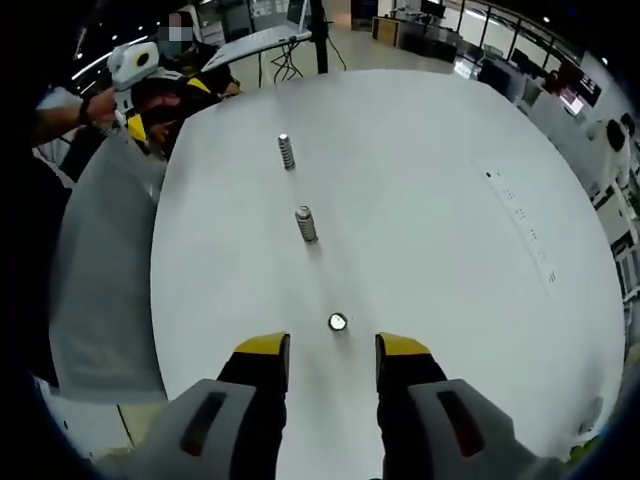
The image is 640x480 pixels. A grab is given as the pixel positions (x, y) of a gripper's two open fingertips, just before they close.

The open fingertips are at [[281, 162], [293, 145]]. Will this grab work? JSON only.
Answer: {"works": true}

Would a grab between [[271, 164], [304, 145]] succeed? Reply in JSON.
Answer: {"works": true}

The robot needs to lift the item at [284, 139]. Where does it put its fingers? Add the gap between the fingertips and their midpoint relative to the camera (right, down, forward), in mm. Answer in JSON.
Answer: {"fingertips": [[269, 157], [305, 149]], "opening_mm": 52, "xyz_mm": [-59, -127, 272]}

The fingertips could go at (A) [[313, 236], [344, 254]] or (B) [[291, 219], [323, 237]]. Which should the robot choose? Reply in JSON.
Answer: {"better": "B", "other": "finger_hits_object"}

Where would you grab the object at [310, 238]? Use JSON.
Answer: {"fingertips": [[290, 232], [324, 223]]}

